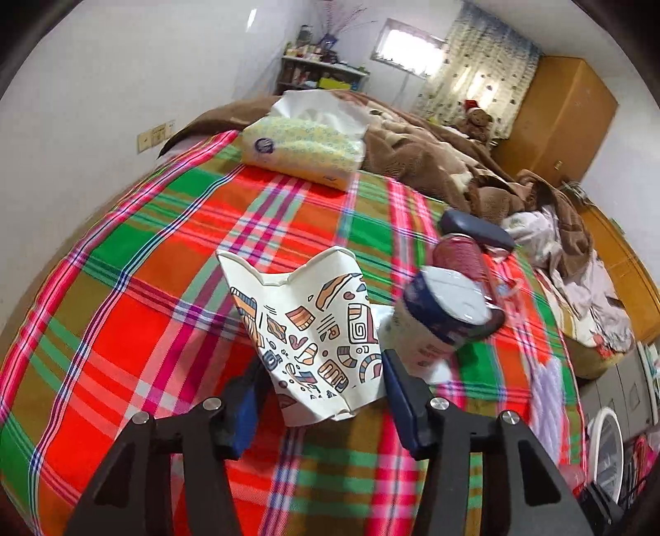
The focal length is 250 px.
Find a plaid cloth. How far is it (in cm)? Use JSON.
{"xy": [124, 330], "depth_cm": 11.3}
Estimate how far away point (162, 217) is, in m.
0.175
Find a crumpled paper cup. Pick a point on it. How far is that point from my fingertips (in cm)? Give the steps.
Where the fingertips would meet: at (326, 355), depth ≈ 13.1 cm
Crumpled paper cup: at (309, 330), depth ≈ 11.5 cm
Ahead = object depth − fingertip depth = 11.5 − 13.1 = -1.6 cm
Right of the fingertips ≈ -0.8 cm
Down from the fingertips ≈ -1.6 cm
Distance = √(ahead² + right² + down²) = √((-1.6)² + (-0.8)² + (-1.6)²) = 2.4 cm
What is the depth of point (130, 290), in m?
0.129
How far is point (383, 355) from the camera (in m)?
0.111
